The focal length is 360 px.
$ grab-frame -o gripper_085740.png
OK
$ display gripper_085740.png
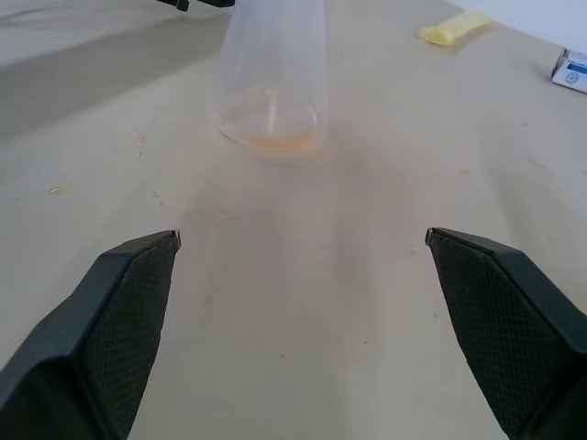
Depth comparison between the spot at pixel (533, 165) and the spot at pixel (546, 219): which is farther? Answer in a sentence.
That would be the spot at pixel (533, 165).
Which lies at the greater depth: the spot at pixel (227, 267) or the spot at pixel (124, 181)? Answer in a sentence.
The spot at pixel (124, 181) is further away.
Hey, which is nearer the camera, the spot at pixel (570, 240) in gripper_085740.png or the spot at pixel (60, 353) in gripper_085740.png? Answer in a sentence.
The spot at pixel (60, 353) in gripper_085740.png is the nearer one.
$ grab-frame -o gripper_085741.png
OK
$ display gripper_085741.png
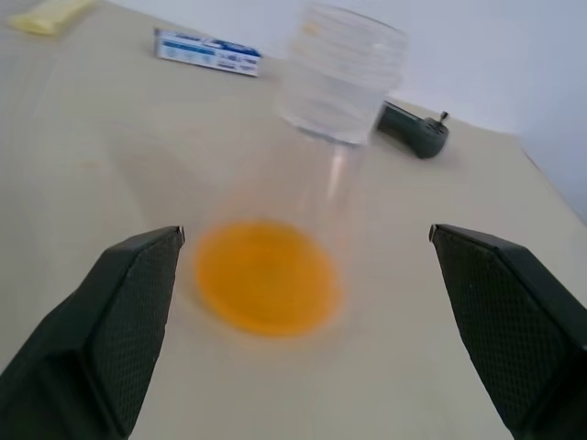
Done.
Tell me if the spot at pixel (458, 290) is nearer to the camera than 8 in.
yep
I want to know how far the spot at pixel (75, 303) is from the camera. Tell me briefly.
Estimated at 2.4 in.
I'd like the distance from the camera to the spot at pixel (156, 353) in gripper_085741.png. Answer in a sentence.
I'd say 3.1 in.
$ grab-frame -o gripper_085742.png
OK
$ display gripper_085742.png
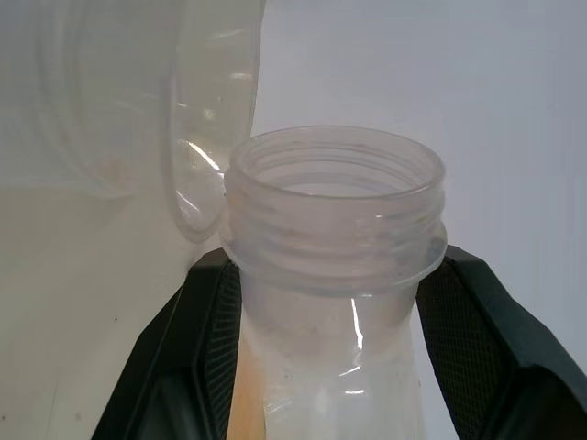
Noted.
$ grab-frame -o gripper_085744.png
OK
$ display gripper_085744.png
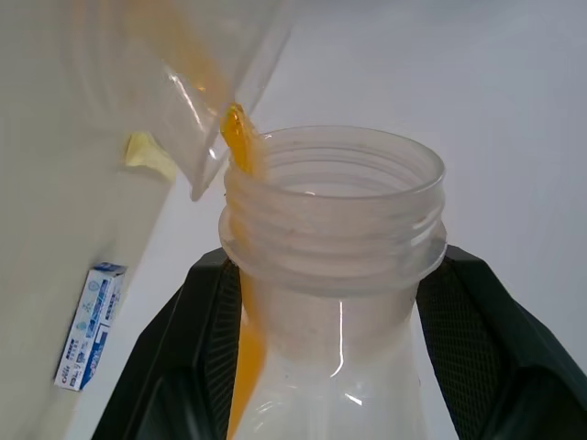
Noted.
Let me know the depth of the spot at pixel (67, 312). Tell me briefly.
Roughly 16.0 in.
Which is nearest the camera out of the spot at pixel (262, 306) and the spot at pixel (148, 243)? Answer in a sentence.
The spot at pixel (262, 306) is in front.
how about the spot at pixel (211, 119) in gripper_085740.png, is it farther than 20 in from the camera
nope
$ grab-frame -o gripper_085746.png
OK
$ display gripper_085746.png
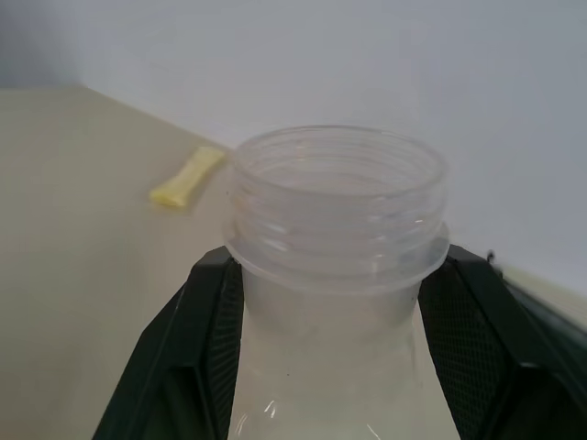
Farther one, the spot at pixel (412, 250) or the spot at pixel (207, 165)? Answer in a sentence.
The spot at pixel (207, 165) is the farther one.
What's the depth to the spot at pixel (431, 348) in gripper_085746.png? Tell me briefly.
Depth: 3.2 in.
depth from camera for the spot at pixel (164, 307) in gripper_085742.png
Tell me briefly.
2.7 in, roughly.
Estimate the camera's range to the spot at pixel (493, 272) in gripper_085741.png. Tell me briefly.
Depth: 2.8 in.
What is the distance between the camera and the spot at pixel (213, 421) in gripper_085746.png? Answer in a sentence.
It's roughly 2.6 in from the lens.
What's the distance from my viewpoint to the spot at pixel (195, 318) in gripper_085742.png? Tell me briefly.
2.5 in, roughly.
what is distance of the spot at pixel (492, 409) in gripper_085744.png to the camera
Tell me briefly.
Depth: 2.5 in.
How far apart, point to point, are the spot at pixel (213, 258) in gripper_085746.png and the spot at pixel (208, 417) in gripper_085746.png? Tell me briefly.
Somewhere around 1.2 in.
